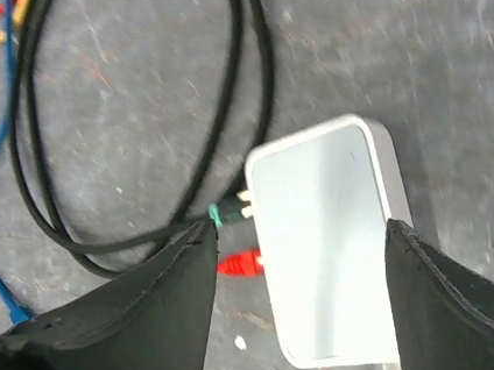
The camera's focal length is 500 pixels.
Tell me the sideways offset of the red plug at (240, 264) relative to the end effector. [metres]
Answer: Looks like 0.033 metres to the left.
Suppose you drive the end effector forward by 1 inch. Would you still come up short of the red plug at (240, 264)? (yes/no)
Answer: yes
